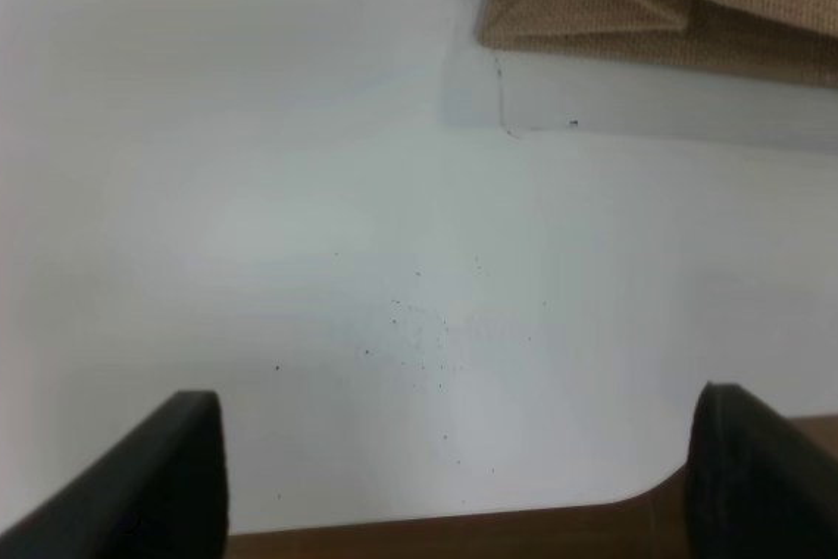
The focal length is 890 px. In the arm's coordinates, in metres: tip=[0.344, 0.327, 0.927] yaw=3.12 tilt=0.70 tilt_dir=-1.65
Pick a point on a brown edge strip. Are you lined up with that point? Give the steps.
Brown edge strip: pixel (440, 545)
Where the gripper would land if lowered straight down: (415, 488)
Offset right in the picture ≈ 0.008 m
Offset up in the picture ≈ -0.019 m
Picture right, in the arm's axes = (cos(yaw), sin(yaw)) = (cos(3.12), sin(3.12)) = (-1.000, 0.022)
Picture up, in the arm's axes = (-sin(yaw), cos(yaw)) = (-0.022, -1.000)
Move = offset right · picture right + offset up · picture up = 0.008 · (-1.000, 0.022) + (-0.019) · (-0.022, -1.000) = (-0.008, 0.019) m
Target = tip + move = (0.344, 0.327) + (-0.008, 0.019) = (0.336, 0.346) m
Distance to move = √((-0.008)² + 0.019²) = 0.021 m
Lined up (within 0.02 m)? 0.021 ≥ 0.02, so no
